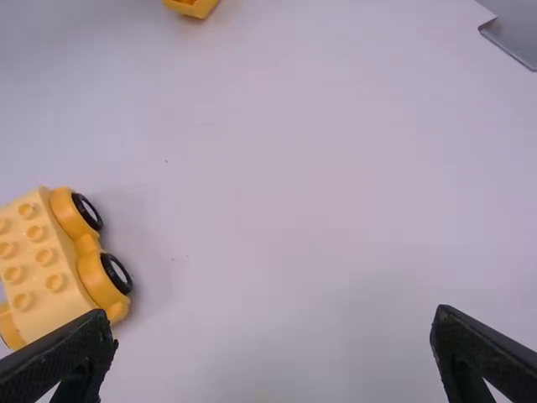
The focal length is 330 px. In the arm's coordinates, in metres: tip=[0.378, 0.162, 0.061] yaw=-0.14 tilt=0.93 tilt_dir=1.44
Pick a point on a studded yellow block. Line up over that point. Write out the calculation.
Studded yellow block: pixel (47, 243)
Where the gripper would land: (274, 350)
Gap right in the image ≈ -0.120 m
Gap up in the image ≈ 0.049 m
Image right, in the arm's axes = (cos(yaw), sin(yaw)) = (cos(-0.14), sin(-0.14)) = (0.990, -0.140)
Image up, in the arm's axes = (-sin(yaw), cos(yaw)) = (0.140, 0.990)
Move = gap right × image right + gap up × image up = -0.120 × (0.990, -0.140) + 0.049 × (0.140, 0.990) = (-0.112, 0.065) m
New position = tip + move = (0.378, 0.162) + (-0.112, 0.065) = (0.266, 0.227) m
Distance to move = √((-0.112)² + 0.065²) = 0.129 m
Lined up before the move (within 0.02 m)? 0.129 ≥ 0.02, so no
